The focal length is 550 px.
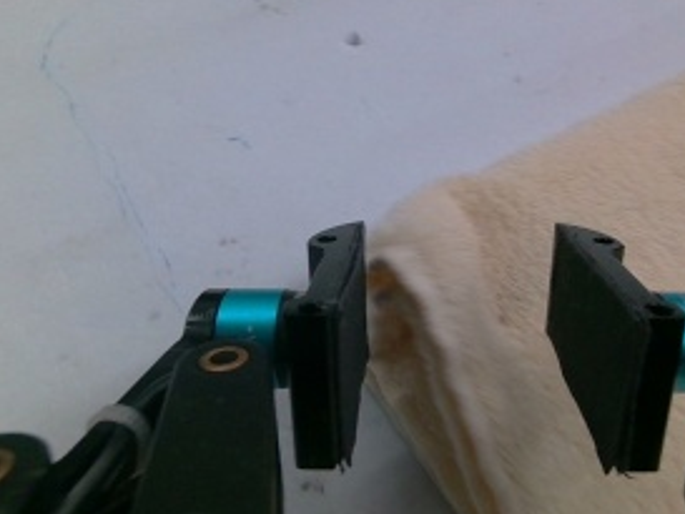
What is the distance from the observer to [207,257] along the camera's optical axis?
14.8cm

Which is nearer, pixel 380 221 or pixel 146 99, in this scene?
pixel 380 221

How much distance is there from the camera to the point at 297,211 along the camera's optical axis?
155mm

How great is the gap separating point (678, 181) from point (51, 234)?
0.18 m

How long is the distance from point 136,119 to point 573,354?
142 millimetres

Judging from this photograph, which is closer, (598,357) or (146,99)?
(598,357)

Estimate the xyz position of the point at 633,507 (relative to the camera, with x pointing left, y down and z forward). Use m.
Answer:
(-0.066, 0.057, 0.118)

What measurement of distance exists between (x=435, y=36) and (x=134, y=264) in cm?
12.6

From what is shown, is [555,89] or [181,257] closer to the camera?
[181,257]

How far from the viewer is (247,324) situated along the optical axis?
0.08 meters

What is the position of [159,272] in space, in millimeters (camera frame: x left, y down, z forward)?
(46, 4, 146)

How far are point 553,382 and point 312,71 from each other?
0.12 meters

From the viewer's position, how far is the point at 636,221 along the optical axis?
154mm

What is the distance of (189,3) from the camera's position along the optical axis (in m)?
0.20

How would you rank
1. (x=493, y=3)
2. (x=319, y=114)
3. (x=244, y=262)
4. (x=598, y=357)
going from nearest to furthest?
(x=598, y=357) < (x=244, y=262) < (x=319, y=114) < (x=493, y=3)

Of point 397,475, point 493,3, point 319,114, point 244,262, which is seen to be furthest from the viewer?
point 493,3

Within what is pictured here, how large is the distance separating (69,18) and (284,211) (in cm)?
10.7

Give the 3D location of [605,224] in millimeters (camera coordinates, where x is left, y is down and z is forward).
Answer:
(-78, -10, 153)

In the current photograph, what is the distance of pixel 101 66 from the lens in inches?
7.12

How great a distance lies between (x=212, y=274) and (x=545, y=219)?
0.309 ft

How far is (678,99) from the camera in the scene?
0.18 metres

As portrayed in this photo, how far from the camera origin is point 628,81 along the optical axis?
0.18 metres

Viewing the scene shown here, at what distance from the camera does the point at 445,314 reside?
0.12 meters
